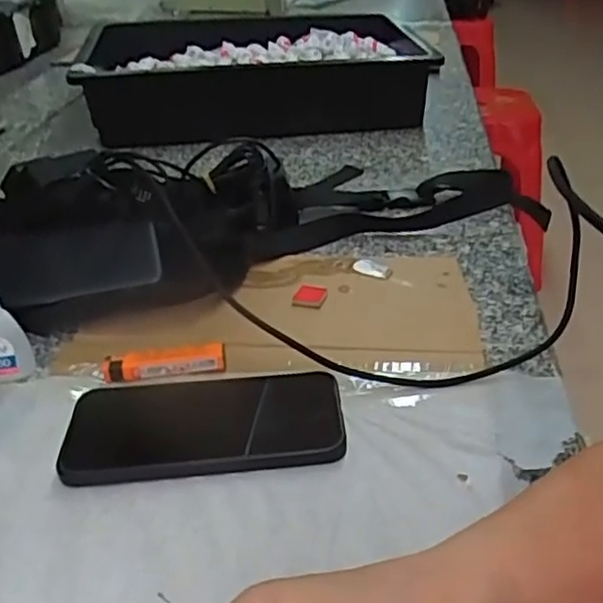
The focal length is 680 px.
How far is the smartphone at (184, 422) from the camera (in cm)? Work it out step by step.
Edge pixels: (63, 440), (343, 414)
Real size parallel to the image plane ~ 17.3 cm
Apparent size = sqrt((343 - 63)**2 + (440 - 414)**2) = 281 px
Distance = focal length * real size / apparent size = 680 * 17.3 / 281 = 41.9 cm
